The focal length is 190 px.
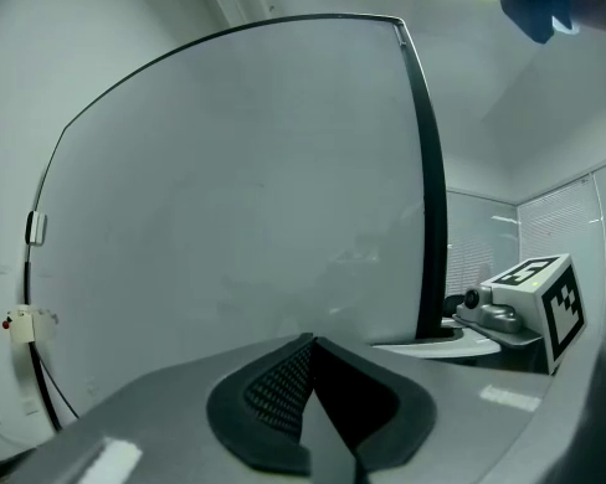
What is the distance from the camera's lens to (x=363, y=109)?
0.451 ft

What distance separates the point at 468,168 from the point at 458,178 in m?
0.26

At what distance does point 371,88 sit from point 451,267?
2365 mm

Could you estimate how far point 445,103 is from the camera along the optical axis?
1829mm

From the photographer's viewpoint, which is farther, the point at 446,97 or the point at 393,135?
the point at 446,97

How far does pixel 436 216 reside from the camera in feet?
0.38

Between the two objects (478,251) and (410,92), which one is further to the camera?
(478,251)

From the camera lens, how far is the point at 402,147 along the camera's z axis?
5.01 inches

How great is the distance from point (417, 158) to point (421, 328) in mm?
127

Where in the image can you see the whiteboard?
(227, 204)

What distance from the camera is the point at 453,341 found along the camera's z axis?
10.1 cm

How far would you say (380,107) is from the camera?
13.5cm

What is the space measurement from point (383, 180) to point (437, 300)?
95 millimetres

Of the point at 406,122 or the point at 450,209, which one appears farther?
the point at 450,209

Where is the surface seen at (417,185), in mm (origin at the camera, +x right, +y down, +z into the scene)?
(84, -42, 122)

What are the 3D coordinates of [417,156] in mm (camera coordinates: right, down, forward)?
(88, -67, 124)

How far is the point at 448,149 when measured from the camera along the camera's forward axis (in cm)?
192.8

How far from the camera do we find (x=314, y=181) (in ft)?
0.46
